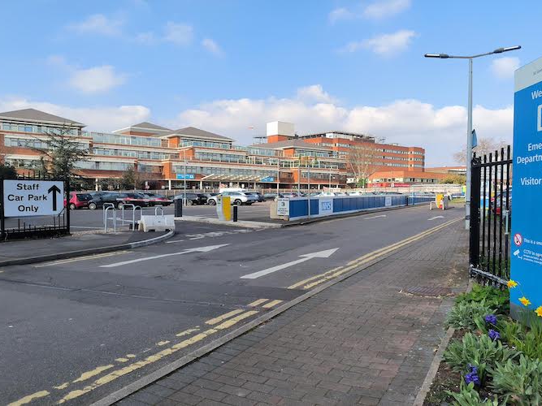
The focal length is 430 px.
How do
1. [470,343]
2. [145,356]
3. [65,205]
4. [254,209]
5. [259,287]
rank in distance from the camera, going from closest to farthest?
[470,343] → [145,356] → [259,287] → [65,205] → [254,209]

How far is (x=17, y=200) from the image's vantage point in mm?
14684

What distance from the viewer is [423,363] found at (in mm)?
4224

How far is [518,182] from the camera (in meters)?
4.64

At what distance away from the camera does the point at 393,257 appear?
1112cm

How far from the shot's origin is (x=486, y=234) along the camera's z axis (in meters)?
16.0

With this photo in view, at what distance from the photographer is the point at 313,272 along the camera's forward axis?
9411mm

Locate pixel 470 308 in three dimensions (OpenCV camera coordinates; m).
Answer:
(2.37, 1.27, 4.97)

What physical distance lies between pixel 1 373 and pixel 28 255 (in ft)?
26.6

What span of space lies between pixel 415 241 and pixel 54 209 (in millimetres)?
13003

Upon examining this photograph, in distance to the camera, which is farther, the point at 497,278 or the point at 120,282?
the point at 120,282

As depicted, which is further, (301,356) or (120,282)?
(120,282)

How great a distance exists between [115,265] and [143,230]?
775 cm

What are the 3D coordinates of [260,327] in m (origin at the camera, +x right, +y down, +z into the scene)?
(-0.13, 1.61, 5.50)

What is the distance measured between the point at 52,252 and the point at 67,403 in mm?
9440

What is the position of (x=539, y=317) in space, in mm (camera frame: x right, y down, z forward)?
(2650, 1126, 4074)

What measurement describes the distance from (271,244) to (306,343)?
390 inches

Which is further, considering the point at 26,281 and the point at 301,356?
the point at 26,281

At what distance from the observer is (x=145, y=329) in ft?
18.4

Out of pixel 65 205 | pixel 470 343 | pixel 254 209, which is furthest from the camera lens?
pixel 254 209

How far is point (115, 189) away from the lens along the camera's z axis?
79371 millimetres

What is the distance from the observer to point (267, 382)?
13.0 feet

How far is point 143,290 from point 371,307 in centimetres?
412
